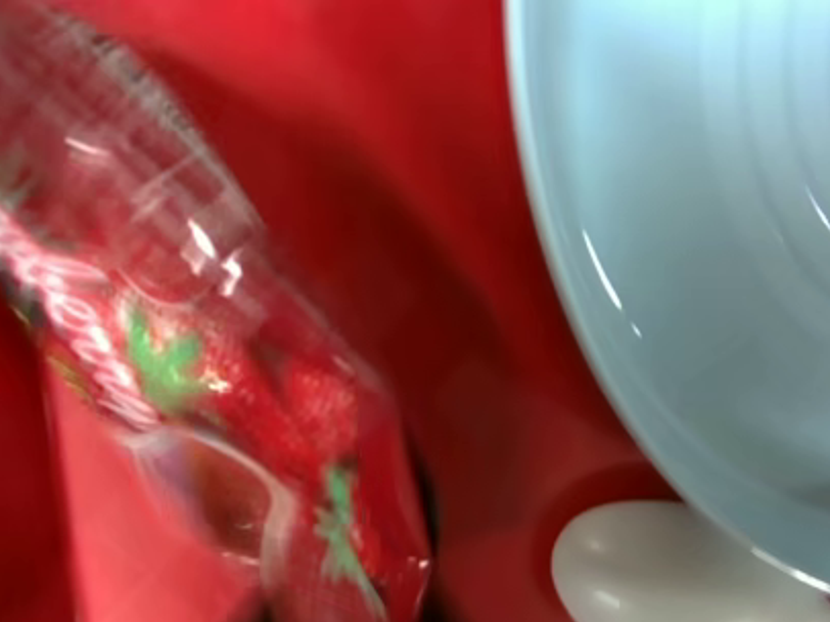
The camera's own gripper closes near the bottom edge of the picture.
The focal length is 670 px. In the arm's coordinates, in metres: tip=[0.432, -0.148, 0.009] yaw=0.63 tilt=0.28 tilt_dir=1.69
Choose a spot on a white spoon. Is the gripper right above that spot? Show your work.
White spoon: pixel (696, 614)
Going straight down, the gripper lands at: (351, 605)
Gap right in the image ≈ 0.061 m
Gap up in the image ≈ -0.012 m
Image right, in the arm's axes = (cos(yaw), sin(yaw)) = (cos(0.63), sin(0.63)) = (0.808, 0.589)
Image up, in the arm's axes = (-sin(yaw), cos(yaw)) = (-0.589, 0.808)
Move = gap right * image right + gap up * image up = 0.061 * (0.808, 0.589) + (-0.012) * (-0.589, 0.808) = (0.056, 0.026) m
Goal = tip + move = (0.432, -0.148) + (0.056, 0.026) = (0.488, -0.122) m
Length of the move = sqrt(0.056^2 + 0.026^2) = 0.062 m
Lined up (within 0.02 m)? 0.062 >= 0.02, so no
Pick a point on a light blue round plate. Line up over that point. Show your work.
Light blue round plate: pixel (763, 136)
Going straight down, the gripper lands at: (351, 605)
Gap right in the image ≈ 0.065 m
Gap up in the image ≈ 0.067 m
Image right, in the arm's axes = (cos(yaw), sin(yaw)) = (cos(0.63), sin(0.63)) = (0.808, 0.589)
Image up, in the arm's axes = (-sin(yaw), cos(yaw)) = (-0.589, 0.808)
Move = gap right * image right + gap up * image up = 0.065 * (0.808, 0.589) + 0.067 * (-0.589, 0.808) = (0.013, 0.092) m
Goal = tip + move = (0.432, -0.148) + (0.013, 0.092) = (0.445, -0.056) m
Length of the move = sqrt(0.013^2 + 0.092^2) = 0.093 m
Lined up before moving (within 0.02 m)? 0.093 >= 0.02, so no
